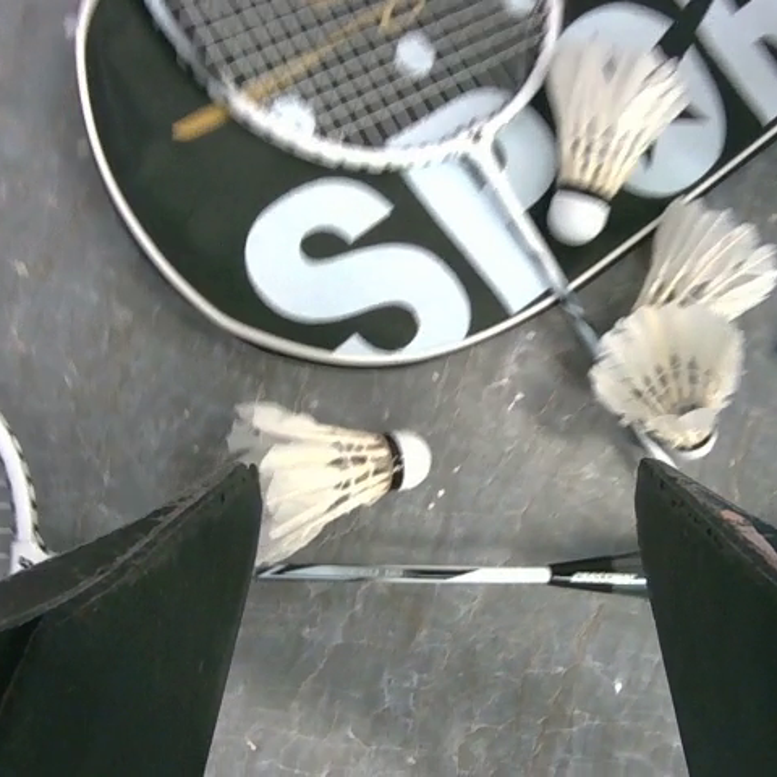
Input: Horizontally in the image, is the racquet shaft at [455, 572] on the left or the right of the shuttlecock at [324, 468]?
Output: Right
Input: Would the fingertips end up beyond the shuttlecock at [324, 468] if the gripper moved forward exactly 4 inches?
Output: Yep
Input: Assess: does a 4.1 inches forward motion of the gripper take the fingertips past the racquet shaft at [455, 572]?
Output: Yep
